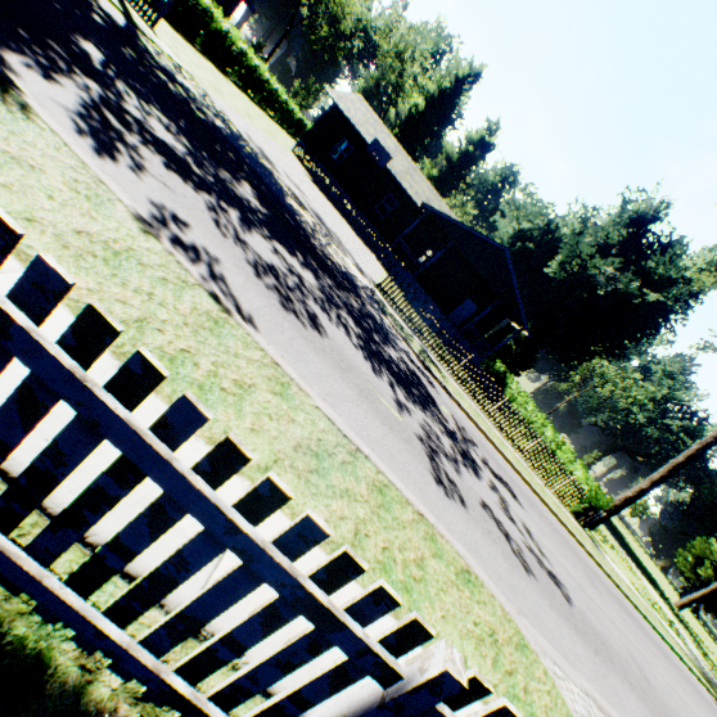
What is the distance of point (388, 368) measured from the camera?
382 inches

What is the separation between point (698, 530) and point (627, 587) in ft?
246

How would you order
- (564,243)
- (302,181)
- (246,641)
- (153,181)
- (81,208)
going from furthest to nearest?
1. (564,243)
2. (302,181)
3. (153,181)
4. (81,208)
5. (246,641)

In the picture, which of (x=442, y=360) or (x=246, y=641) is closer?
(x=246, y=641)

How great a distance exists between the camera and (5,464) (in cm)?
198

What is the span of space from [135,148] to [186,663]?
6.97 m

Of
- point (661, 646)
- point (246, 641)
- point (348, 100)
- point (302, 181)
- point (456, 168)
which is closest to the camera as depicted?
point (246, 641)

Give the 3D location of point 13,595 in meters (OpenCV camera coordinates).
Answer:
(-1.43, 0.99, 1.72)

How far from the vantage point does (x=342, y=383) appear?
21.7ft

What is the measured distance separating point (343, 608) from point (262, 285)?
5.82 metres

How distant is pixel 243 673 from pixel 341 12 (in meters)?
80.8

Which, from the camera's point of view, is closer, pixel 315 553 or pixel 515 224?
pixel 315 553

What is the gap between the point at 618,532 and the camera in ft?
140

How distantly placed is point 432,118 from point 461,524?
6282cm

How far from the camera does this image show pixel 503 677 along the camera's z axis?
408 centimetres

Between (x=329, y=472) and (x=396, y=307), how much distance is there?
13.5 metres

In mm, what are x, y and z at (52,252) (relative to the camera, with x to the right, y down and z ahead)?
(-2305, -791, 3239)

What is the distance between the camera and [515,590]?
20.8ft

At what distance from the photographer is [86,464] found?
89.8 inches

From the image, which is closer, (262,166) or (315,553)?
(315,553)

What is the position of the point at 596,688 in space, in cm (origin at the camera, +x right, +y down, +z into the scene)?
(381, 527, 618)

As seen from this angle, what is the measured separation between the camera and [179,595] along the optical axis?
2.16 meters

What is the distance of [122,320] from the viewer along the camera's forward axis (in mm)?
3327
